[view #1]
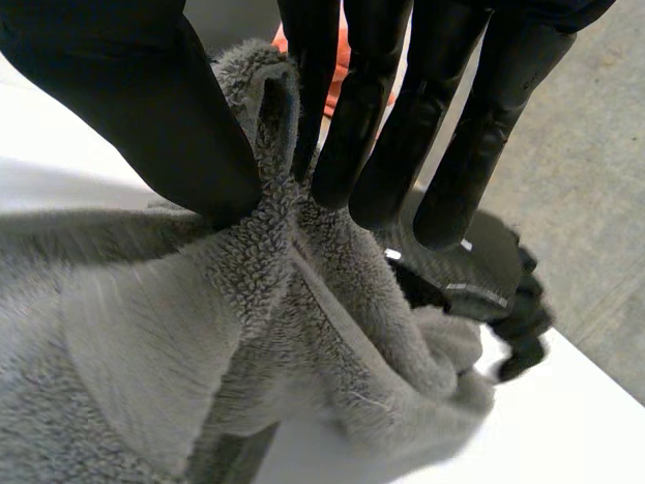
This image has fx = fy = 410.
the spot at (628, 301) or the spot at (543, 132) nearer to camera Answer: The spot at (628, 301).
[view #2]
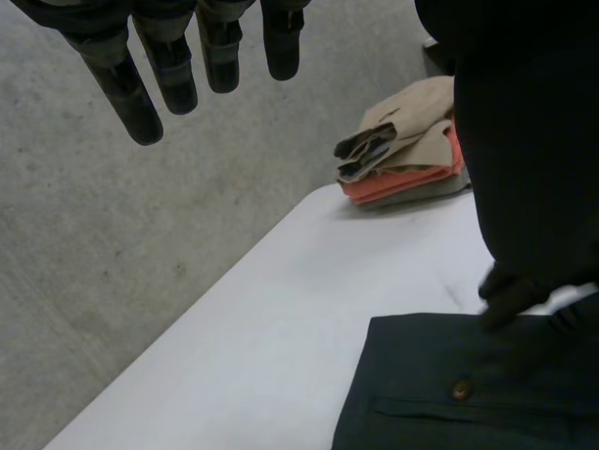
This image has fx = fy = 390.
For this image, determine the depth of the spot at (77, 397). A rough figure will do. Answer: 24 inches.
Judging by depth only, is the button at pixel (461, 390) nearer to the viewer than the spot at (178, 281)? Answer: Yep.
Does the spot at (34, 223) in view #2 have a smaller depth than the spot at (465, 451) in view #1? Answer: Nope.
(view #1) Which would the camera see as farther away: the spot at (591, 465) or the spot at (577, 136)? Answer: The spot at (577, 136).
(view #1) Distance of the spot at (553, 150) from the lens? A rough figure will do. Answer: 29 inches.
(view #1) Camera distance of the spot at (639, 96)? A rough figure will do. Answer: 25 inches.
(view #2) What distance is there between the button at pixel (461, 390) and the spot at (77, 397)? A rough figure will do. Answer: 23 inches.
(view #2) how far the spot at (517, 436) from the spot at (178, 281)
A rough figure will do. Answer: 24 inches.
